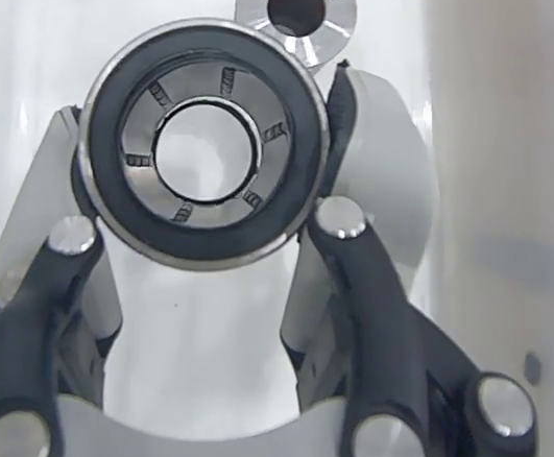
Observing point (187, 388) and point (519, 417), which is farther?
point (187, 388)

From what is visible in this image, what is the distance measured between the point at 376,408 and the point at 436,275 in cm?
14.8

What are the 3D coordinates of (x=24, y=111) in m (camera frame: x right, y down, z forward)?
(-0.101, -0.045, 0.186)

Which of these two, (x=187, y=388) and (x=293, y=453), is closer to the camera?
(x=293, y=453)

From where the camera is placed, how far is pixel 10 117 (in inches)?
7.31

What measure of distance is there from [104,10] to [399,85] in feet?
0.406

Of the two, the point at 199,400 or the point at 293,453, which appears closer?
the point at 293,453

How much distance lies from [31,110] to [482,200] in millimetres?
173

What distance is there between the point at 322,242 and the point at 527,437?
39mm

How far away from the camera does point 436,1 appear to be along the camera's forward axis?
19.2 centimetres

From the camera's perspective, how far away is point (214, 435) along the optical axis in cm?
21.1

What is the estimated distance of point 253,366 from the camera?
0.209 metres

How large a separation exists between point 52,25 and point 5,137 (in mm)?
49

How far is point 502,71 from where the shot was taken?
6.32 inches

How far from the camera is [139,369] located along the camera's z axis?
20.5 centimetres

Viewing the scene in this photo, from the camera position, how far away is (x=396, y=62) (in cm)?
19.9

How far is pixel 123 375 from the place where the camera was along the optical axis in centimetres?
20.4

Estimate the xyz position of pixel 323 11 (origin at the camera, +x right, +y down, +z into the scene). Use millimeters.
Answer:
(15, -66, 146)

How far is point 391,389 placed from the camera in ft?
0.238

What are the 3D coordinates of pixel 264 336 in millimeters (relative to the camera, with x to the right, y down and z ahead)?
(-6, 40, 208)

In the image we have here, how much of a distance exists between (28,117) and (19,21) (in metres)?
0.040
